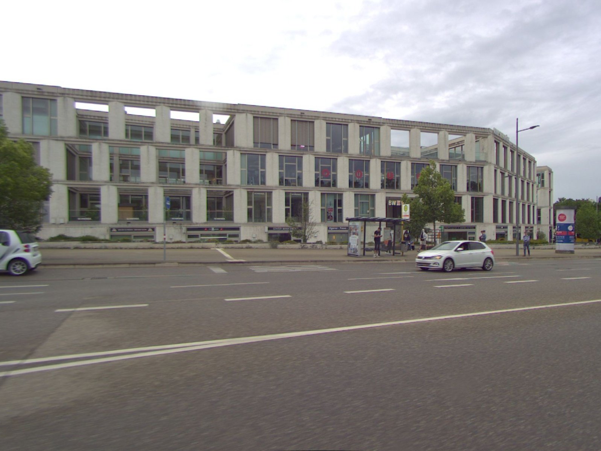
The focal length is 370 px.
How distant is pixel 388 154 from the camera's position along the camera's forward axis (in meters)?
45.2

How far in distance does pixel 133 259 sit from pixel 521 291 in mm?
15689

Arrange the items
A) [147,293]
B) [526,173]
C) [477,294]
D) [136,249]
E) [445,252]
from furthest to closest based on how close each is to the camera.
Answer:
1. [526,173]
2. [136,249]
3. [445,252]
4. [147,293]
5. [477,294]

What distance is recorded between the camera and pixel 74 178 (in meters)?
36.6

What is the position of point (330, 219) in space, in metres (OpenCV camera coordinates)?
(3.57, -0.72, 43.75)

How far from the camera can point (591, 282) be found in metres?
10.7

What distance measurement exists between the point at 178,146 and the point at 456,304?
3660 centimetres

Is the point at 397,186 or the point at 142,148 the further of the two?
the point at 397,186

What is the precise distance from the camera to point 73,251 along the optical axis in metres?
20.3

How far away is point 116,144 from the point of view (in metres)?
37.7

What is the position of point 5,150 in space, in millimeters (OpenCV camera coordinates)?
(-12038, -2961, 15864)

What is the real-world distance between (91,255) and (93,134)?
3081 cm

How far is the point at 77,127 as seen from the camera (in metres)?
43.1

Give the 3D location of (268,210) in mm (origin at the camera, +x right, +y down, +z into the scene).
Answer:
(-3578, -1623, 42122)

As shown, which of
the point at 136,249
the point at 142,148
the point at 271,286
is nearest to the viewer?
the point at 271,286

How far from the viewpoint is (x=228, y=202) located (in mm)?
46254

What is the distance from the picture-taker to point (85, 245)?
2490 cm

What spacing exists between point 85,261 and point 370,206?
3407 cm

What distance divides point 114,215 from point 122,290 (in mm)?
31022

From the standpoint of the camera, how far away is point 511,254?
85.7 feet

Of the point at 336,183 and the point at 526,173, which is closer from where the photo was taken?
the point at 336,183

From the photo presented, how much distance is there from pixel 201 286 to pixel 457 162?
45.4 metres

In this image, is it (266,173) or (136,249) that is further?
(266,173)
